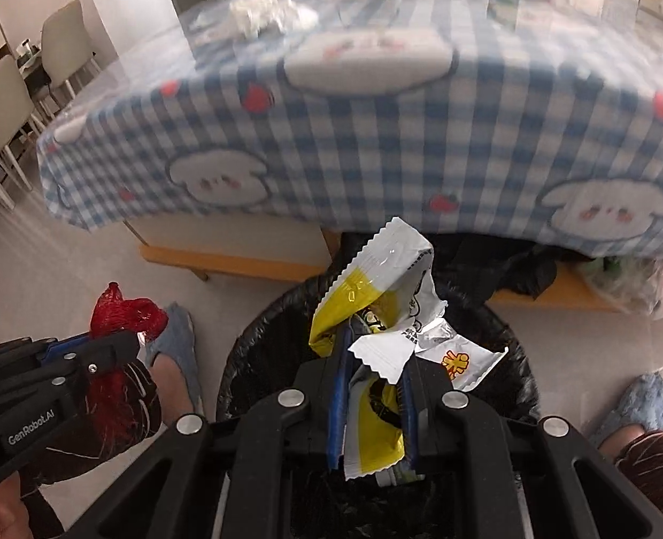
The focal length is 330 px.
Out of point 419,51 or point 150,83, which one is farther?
point 150,83

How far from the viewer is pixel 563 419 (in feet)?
0.197

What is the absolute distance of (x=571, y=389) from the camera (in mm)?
411

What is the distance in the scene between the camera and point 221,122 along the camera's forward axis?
0.219 metres

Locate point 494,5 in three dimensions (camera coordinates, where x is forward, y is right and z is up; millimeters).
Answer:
(190, 133, 230)

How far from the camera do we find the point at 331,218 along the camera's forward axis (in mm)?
286

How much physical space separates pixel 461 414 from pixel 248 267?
43.7 cm

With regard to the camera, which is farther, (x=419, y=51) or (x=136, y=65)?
(x=136, y=65)

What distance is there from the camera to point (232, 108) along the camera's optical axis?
20.5 cm

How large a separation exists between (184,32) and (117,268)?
2.266ft

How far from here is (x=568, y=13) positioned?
178 millimetres

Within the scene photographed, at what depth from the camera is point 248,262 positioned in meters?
0.478

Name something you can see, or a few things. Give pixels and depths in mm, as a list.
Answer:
- yellow-and-white snack wrapper (383, 296): 119 mm
- tabletop (421, 131): 187 mm

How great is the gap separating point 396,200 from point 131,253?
32.76 inches

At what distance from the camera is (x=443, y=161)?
7.95 inches

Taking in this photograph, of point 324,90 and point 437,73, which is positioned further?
point 324,90

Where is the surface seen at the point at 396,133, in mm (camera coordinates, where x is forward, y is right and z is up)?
(194, 40, 86)

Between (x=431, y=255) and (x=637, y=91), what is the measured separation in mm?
170
